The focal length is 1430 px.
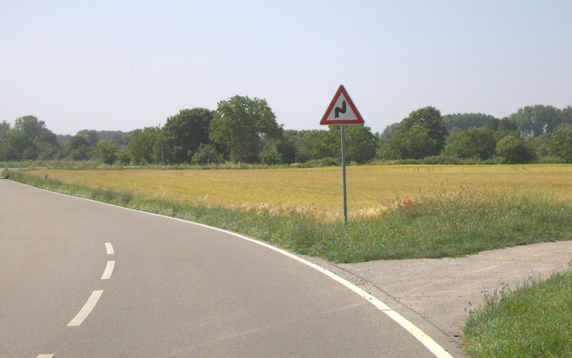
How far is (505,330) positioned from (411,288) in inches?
214

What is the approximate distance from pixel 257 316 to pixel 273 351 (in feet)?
8.82

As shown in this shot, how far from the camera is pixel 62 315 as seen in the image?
14.6 metres

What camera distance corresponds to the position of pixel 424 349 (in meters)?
11.4

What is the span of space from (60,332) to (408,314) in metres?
3.38

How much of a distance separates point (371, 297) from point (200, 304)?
6.22 feet

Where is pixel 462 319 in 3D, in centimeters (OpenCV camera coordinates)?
(165, 130, 1333)

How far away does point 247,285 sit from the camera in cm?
1774

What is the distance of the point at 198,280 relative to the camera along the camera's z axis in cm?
1861

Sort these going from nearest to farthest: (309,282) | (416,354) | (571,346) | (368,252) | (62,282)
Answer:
(571,346) < (416,354) < (309,282) < (62,282) < (368,252)

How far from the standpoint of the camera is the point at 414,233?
877 inches

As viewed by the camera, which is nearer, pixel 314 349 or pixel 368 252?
pixel 314 349

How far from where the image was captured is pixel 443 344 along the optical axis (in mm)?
11638

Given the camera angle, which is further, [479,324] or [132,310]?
[132,310]

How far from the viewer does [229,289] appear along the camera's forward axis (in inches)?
674

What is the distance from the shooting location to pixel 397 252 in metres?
21.0

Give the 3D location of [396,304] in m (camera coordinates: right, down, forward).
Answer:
(1.15, 1.30, 14.98)

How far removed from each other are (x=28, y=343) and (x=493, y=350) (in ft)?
13.4

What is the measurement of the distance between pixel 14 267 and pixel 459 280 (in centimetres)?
859

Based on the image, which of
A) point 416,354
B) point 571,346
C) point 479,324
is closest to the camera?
point 571,346

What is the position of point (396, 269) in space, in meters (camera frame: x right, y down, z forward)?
(1.51, 1.22, 19.42)

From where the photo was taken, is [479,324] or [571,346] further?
[479,324]

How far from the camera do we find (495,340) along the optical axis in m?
11.0
